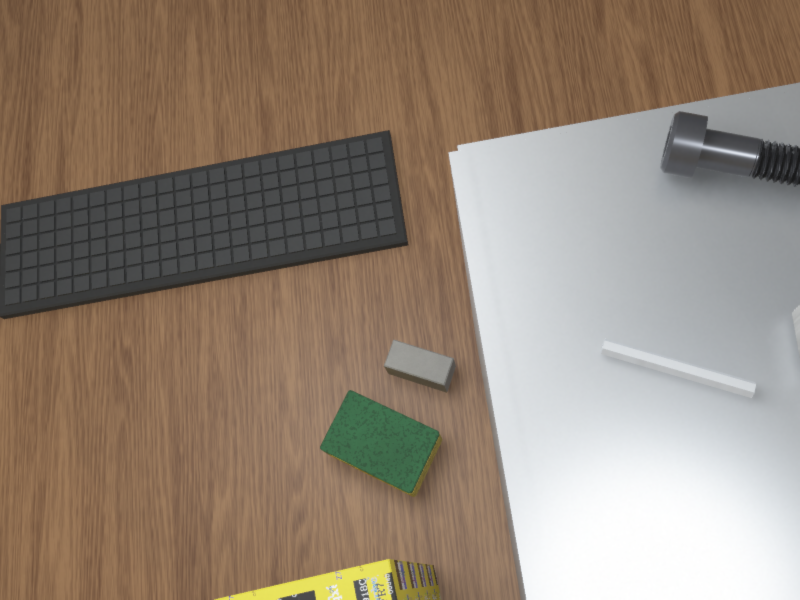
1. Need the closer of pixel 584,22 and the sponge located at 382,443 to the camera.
the sponge located at 382,443
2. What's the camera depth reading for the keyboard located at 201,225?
860 mm
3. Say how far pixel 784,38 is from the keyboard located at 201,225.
638 mm
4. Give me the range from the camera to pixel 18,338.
864 mm
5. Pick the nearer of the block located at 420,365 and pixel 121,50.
the block located at 420,365
